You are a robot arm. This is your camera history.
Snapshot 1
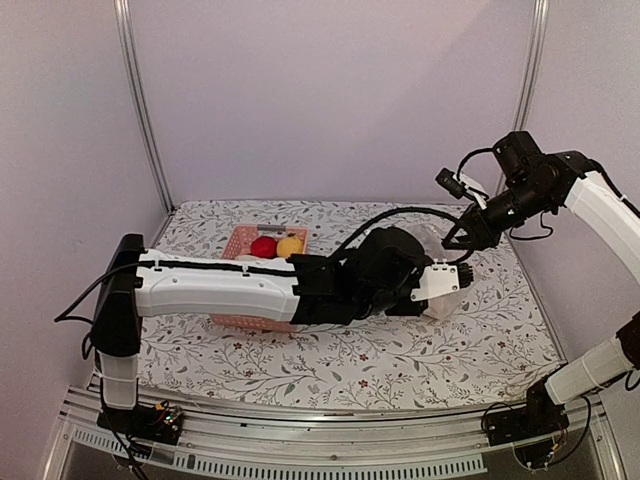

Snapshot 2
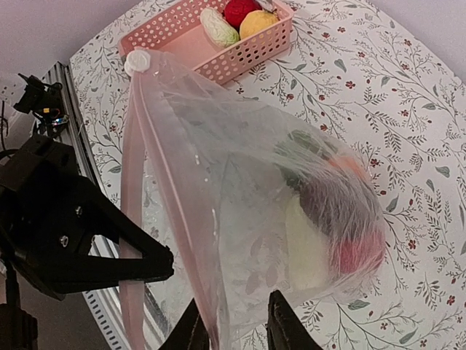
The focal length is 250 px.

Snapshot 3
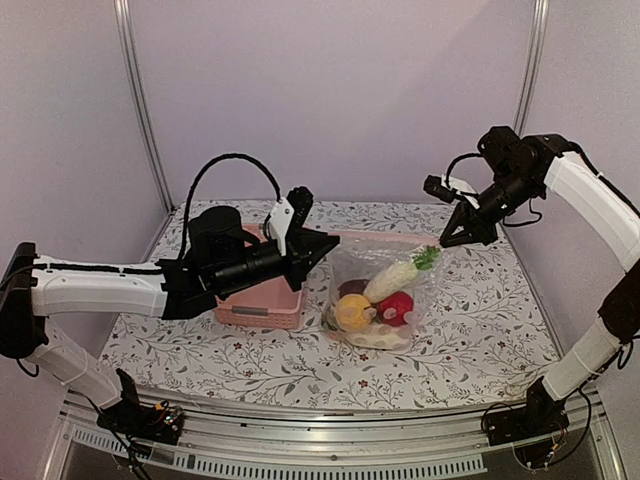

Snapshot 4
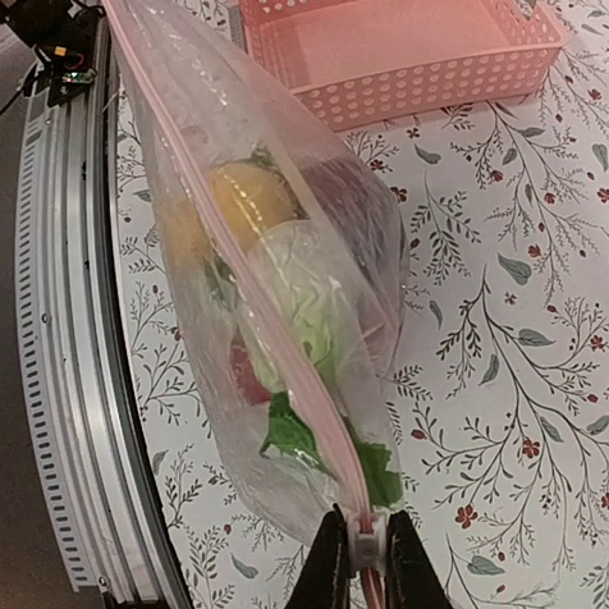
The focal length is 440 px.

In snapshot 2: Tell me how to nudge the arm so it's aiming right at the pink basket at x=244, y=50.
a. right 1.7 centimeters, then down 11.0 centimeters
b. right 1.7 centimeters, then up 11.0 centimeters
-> b
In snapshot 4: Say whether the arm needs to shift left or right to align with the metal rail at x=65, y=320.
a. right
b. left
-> b
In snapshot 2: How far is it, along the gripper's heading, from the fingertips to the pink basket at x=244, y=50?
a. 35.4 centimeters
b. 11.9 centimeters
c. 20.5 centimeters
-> a
